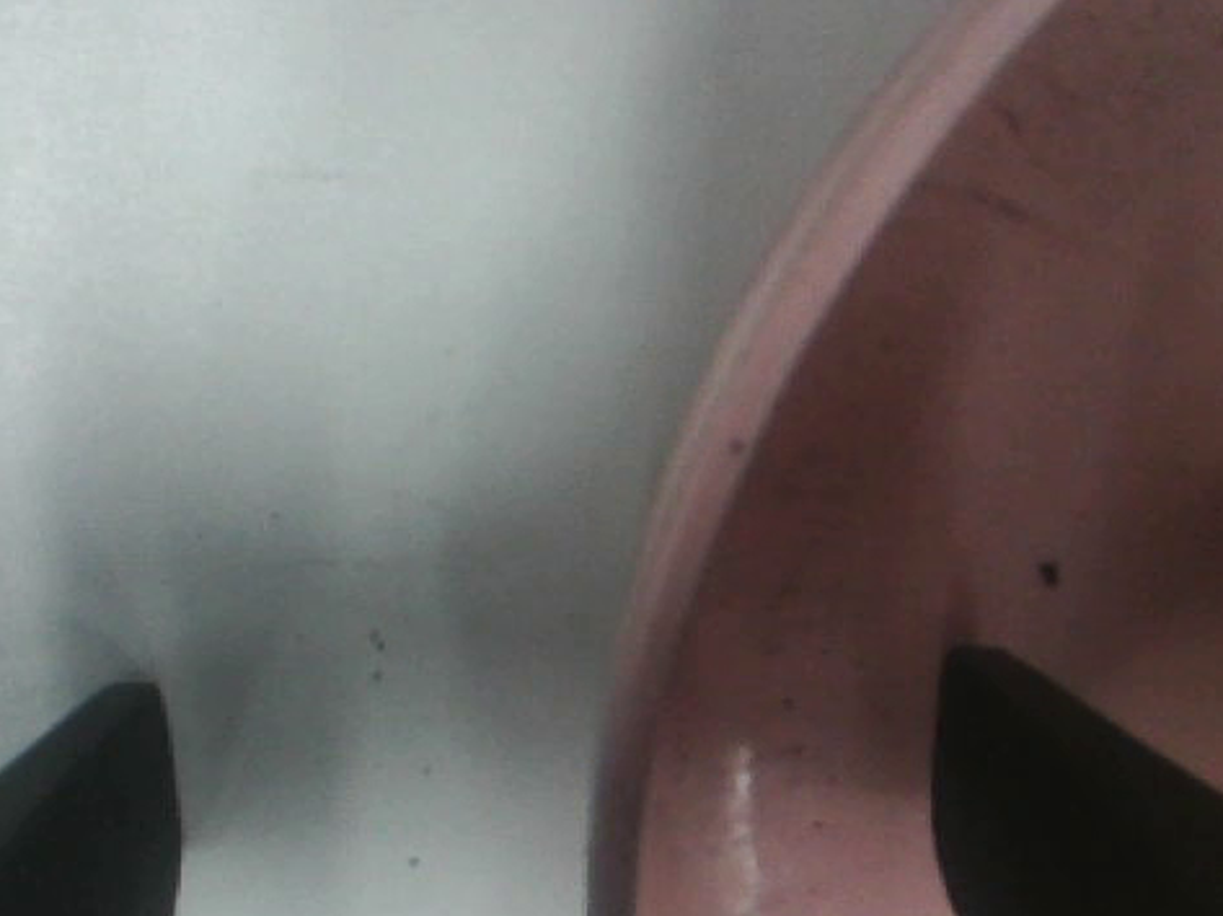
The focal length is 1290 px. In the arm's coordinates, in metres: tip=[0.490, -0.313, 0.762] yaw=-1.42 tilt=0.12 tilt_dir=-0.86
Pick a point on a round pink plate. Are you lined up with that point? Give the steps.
Round pink plate: pixel (996, 366)
Where the gripper would land: (535, 751)
Gap right in the image ≈ 0.039 m
Gap up in the image ≈ 0.038 m
Image right, in the arm's axes = (cos(yaw), sin(yaw)) = (cos(-1.42), sin(-1.42)) = (0.150, -0.989)
Image up, in the arm's axes = (-sin(yaw), cos(yaw)) = (0.989, 0.150)
Move = gap right × image right + gap up × image up = 0.039 × (0.150, -0.989) + 0.038 × (0.989, 0.150) = (0.043, -0.033) m
Goal = tip + move = (0.490, -0.313) + (0.043, -0.033) = (0.533, -0.346) m
Distance to move = √(0.043² + (-0.033)²) = 0.054 m
Lined up (within 0.02 m)? 0.054 ≥ 0.02, so no
